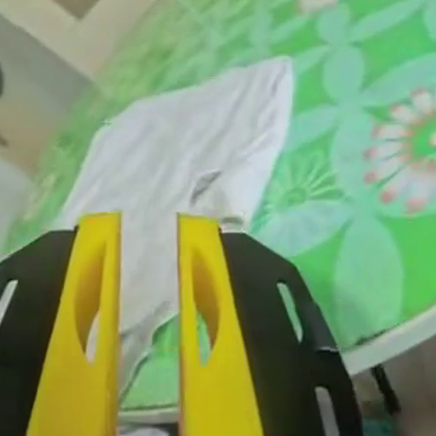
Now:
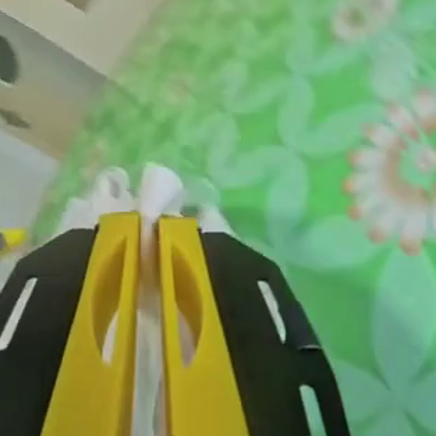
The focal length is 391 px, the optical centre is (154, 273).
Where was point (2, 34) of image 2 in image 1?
out of view
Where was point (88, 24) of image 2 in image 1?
[81, 32]
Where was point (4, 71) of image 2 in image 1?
out of view
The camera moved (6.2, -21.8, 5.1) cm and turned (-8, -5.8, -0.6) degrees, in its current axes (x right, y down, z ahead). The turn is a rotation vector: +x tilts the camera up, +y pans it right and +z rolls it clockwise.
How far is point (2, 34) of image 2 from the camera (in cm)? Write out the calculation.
Same point in image 1: out of view, so can't triangulate
Depth by eye ≈ 144.3 cm
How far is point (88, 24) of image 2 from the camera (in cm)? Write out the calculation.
Same point in image 1: (81, 32)
Lens distortion: too large to triangulate
Depth by eye ≈ 91.5 cm
